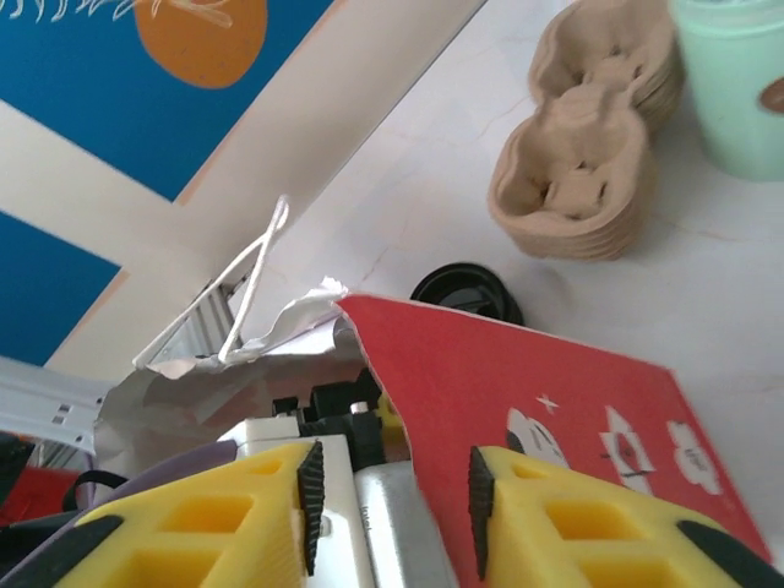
Determine the axial distance between the fingertips and the mint-green holder at pixel 730,37. -> Still 229 mm.
left or right for the mint-green holder at pixel 730,37 -> It's right for the mint-green holder at pixel 730,37.
